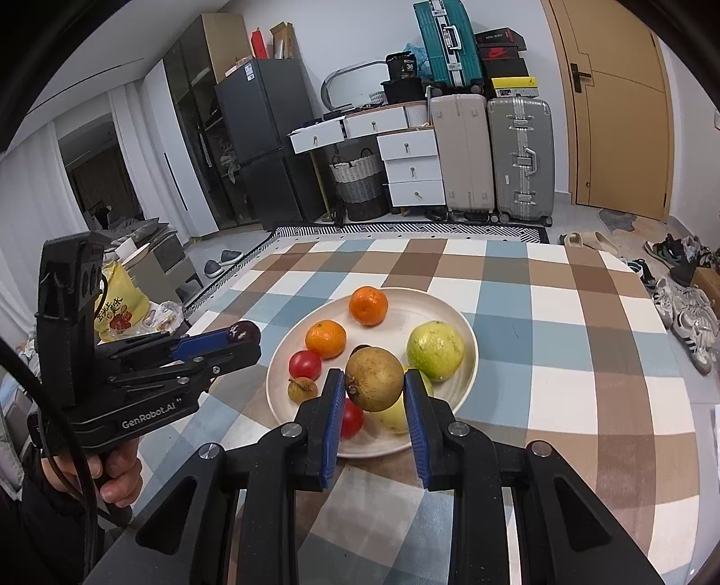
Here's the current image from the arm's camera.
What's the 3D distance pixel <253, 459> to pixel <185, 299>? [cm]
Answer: 247.0 cm
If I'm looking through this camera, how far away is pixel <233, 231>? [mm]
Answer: 3407 mm
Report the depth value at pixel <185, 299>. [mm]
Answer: 1962 mm
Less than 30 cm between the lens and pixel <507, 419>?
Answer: yes
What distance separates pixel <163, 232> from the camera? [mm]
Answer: 1662 mm
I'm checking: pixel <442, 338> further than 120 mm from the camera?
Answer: yes
